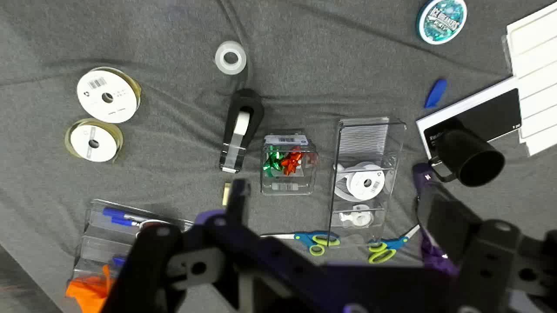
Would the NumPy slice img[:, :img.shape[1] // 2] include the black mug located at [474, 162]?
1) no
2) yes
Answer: 1
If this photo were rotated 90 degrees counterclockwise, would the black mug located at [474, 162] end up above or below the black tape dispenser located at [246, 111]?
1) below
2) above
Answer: 2
